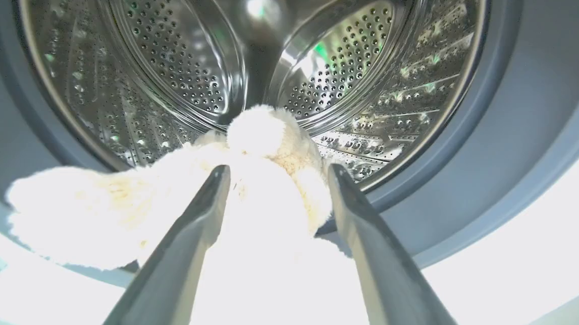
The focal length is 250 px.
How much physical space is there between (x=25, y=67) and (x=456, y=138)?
299 mm

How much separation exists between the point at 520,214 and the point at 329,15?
1.258ft

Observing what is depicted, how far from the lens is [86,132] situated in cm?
19.7

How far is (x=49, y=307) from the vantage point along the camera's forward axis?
19.9 centimetres

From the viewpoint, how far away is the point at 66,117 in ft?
0.588

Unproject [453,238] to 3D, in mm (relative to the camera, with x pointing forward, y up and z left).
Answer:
(169, -52, -112)

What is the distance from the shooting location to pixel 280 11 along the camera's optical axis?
39.7 cm

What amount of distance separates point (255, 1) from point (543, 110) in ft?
1.285

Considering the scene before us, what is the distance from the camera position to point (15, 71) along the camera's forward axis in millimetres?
134

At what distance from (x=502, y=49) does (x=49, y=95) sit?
0.303 meters

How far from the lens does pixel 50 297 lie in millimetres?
194

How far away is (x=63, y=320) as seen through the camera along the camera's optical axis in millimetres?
209

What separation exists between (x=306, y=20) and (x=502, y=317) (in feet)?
1.498

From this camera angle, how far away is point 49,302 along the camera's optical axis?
0.646ft

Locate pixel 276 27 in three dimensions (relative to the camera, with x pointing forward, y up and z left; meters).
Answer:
(0.414, 0.232, 0.023)

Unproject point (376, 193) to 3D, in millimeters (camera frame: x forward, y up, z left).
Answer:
(244, -30, -85)

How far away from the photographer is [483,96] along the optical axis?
163 mm
